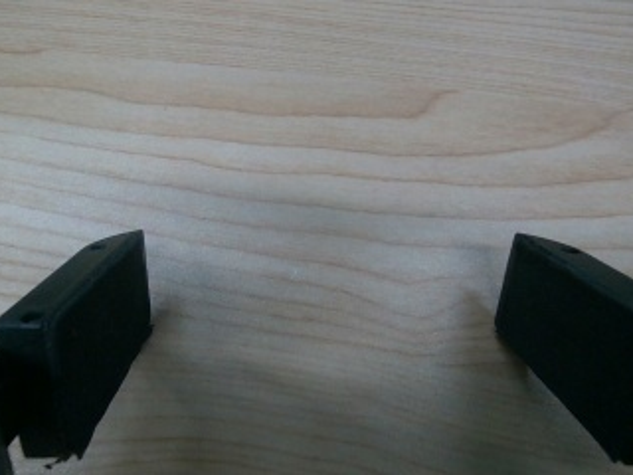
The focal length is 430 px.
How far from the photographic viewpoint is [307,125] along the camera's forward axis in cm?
12.8

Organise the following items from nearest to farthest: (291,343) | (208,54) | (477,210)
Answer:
(291,343)
(477,210)
(208,54)

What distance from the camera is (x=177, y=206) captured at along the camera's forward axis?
11.3cm

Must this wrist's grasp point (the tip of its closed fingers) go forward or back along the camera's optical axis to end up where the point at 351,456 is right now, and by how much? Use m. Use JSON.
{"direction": "back", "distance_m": 0.024}

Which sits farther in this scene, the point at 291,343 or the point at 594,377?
the point at 291,343

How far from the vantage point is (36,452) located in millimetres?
60

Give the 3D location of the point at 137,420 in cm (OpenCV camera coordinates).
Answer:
(-3.8, 3.9, 8.8)

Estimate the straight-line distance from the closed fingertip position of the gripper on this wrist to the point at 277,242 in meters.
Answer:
0.01

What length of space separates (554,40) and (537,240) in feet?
0.34

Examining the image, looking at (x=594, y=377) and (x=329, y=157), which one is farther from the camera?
(x=329, y=157)

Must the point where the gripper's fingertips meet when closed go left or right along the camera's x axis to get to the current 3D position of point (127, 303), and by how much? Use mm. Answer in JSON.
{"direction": "left", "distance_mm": 34}

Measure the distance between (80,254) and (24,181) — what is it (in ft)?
0.19

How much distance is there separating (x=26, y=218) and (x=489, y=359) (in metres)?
0.12

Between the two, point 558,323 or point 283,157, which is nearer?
point 558,323

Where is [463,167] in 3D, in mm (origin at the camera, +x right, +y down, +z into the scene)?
(41, -20, 125)

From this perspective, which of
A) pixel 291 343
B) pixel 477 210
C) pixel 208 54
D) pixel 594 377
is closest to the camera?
pixel 594 377

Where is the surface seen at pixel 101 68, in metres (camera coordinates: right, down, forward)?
(-0.070, -0.055, 0.134)

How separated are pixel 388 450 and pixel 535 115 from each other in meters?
0.11

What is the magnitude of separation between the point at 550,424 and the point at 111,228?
4.40 inches

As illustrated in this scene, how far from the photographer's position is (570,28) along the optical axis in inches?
6.10

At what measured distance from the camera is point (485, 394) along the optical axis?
0.10 metres

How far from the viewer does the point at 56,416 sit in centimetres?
5.8

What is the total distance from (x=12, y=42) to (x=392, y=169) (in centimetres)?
13.5

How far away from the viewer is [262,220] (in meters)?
0.11

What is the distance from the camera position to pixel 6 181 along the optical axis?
0.11m

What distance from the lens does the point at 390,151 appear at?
0.12m

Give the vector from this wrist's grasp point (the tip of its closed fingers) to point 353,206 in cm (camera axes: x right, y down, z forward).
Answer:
(1.0, -1.5, 0.3)
